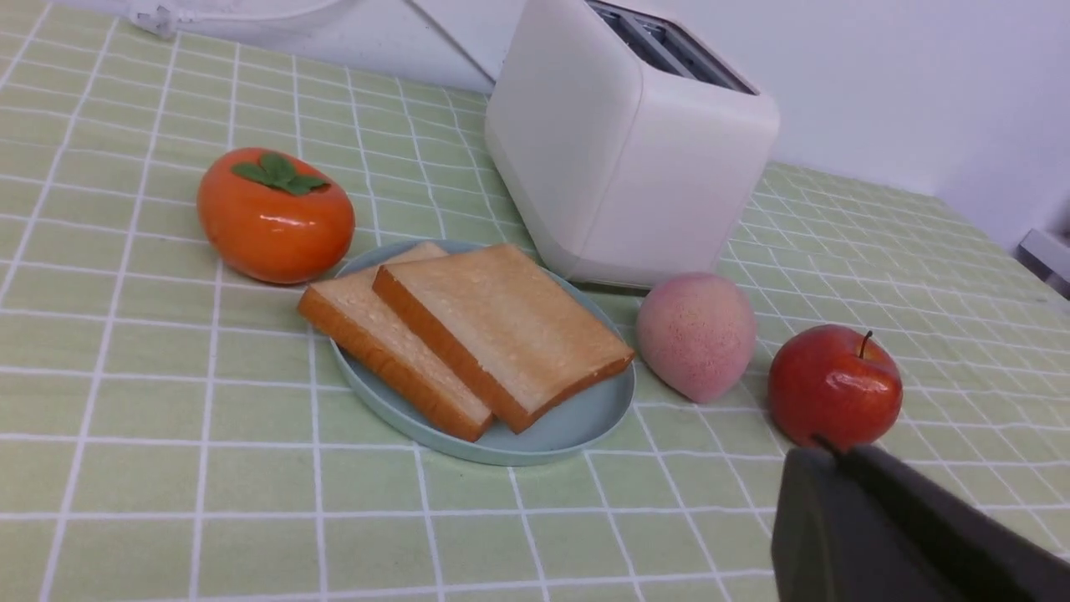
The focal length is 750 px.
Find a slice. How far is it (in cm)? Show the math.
Pixel: (339, 306)
Edges: (326, 280), (493, 418)
Span in the image = sqrt((493 - 326)^2 + (418 - 280)^2) = 217 px
Actual span: about 11.3 cm
Depth = focal length * actual span / span in the image = 750 * 11.3 / 217 = 39.1 cm
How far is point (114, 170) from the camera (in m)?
0.467
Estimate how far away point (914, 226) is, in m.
0.979
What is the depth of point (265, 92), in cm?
62.8
